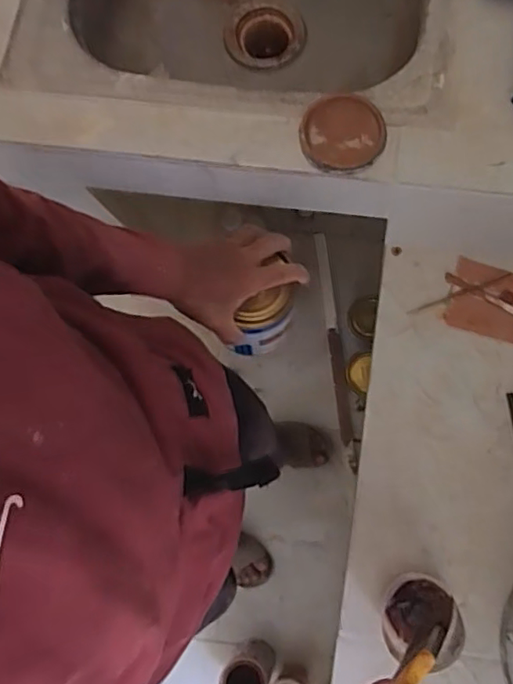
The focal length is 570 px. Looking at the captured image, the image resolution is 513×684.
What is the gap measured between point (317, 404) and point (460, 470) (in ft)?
2.411

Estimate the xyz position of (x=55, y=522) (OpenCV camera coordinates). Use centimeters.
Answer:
(-8.1, 7.4, 26.1)

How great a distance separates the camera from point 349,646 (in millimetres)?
677

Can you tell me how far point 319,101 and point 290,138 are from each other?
0.164 ft

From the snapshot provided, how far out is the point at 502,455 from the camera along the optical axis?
26.41 inches

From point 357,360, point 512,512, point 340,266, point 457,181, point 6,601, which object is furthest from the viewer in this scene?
point 340,266

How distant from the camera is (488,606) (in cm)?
65.6

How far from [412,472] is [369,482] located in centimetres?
5.6

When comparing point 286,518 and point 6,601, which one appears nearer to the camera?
point 6,601

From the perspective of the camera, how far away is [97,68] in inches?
26.57

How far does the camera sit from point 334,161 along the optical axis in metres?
0.578

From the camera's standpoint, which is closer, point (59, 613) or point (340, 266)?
point (59, 613)

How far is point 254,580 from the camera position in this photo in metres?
1.356

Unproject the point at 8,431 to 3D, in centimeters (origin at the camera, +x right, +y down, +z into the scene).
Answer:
(-9.4, 3.4, 24.4)

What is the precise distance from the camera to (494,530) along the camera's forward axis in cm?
66.8

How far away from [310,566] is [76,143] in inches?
43.42

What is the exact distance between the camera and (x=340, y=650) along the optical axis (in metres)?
0.678

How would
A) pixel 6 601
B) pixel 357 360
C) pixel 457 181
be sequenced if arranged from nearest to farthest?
pixel 6 601 → pixel 457 181 → pixel 357 360

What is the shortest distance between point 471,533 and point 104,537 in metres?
0.531

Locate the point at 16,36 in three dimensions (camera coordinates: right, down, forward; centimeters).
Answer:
(-26.5, -34.9, 67.0)

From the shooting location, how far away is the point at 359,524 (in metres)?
0.716

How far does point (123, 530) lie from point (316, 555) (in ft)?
3.829

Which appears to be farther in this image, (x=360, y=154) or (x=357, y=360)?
(x=357, y=360)
